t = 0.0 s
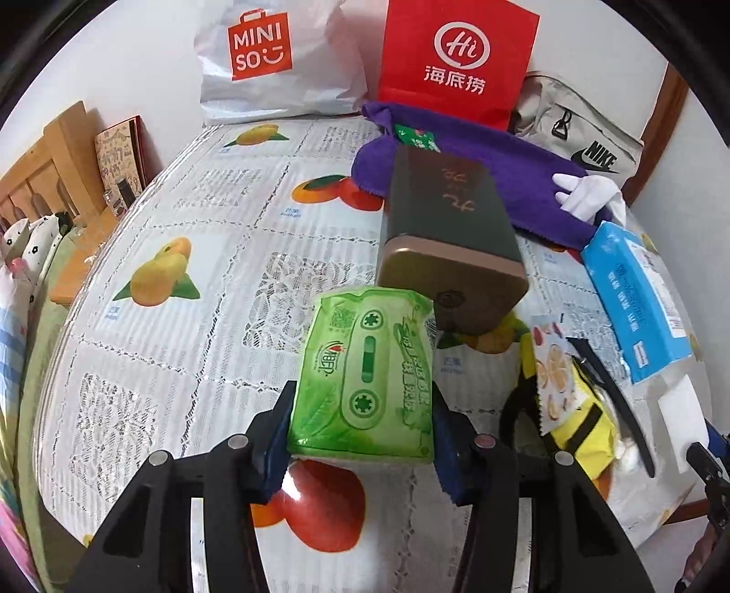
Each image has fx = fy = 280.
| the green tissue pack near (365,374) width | 2.0 in |
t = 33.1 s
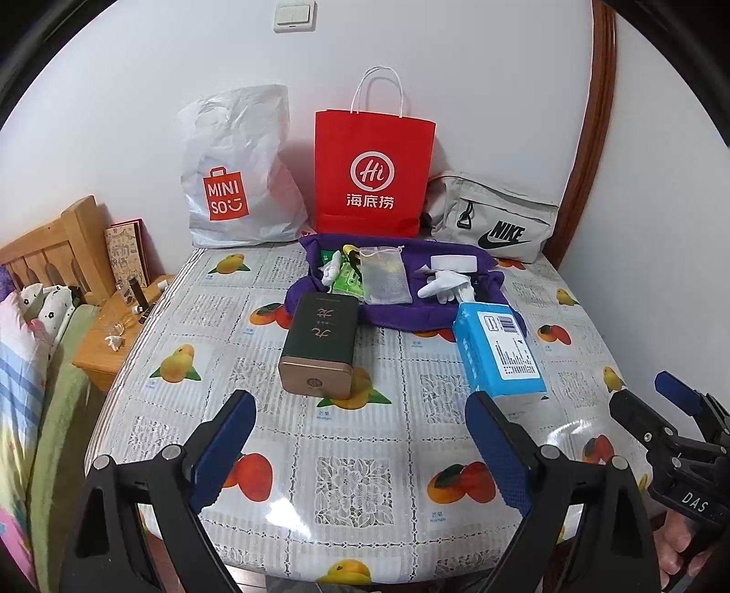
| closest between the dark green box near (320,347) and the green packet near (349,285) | the dark green box |
